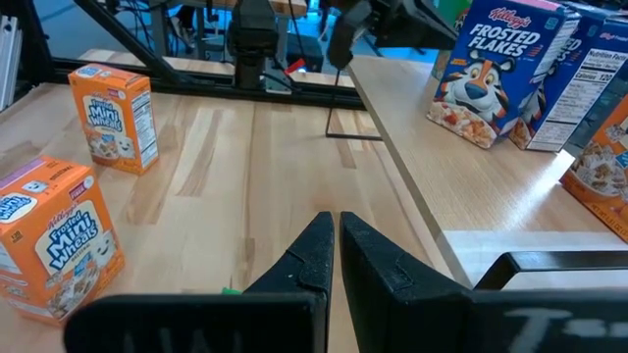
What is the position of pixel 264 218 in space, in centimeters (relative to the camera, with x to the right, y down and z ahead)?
(-5.9, 5.3, 39.1)

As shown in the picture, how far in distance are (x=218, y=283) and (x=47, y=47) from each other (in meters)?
0.55

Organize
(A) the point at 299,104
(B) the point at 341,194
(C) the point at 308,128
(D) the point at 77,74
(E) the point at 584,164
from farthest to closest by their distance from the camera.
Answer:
(A) the point at 299,104 > (C) the point at 308,128 > (B) the point at 341,194 > (D) the point at 77,74 > (E) the point at 584,164

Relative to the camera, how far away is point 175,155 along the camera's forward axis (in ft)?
1.52

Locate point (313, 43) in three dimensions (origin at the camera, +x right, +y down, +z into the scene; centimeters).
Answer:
(0.9, -92.1, 223.5)

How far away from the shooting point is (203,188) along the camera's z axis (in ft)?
1.36

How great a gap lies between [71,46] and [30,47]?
8.410 ft

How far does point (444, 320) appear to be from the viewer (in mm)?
40

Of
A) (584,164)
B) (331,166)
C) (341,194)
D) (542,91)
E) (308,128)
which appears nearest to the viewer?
(584,164)

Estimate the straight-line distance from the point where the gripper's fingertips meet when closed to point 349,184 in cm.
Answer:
36.3

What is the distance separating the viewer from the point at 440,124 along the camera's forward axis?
12.97 inches

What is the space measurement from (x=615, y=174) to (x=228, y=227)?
0.35 metres

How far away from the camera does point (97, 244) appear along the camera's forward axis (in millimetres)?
266

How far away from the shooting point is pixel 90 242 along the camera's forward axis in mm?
258

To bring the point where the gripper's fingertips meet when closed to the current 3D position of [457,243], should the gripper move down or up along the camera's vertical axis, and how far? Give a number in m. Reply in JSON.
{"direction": "down", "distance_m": 0.025}

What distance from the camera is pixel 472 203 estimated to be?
234 millimetres

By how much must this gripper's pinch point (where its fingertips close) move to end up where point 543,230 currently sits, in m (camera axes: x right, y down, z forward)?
(0.151, 0.021, 0.111)

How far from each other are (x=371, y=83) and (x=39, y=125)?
48.8cm

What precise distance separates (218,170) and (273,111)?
20.5cm

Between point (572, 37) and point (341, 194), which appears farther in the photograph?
point (341, 194)

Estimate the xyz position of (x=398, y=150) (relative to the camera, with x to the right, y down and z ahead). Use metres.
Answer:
(0.076, -0.021, 0.279)

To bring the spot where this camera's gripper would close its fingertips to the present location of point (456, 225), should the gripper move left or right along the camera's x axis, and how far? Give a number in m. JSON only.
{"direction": "right", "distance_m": 0.086}

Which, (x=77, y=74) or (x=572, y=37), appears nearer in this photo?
(x=572, y=37)

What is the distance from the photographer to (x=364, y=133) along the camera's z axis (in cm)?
59.4

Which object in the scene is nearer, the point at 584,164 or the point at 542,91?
the point at 584,164

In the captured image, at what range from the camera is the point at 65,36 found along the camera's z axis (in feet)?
8.72

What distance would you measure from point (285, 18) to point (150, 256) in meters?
1.48
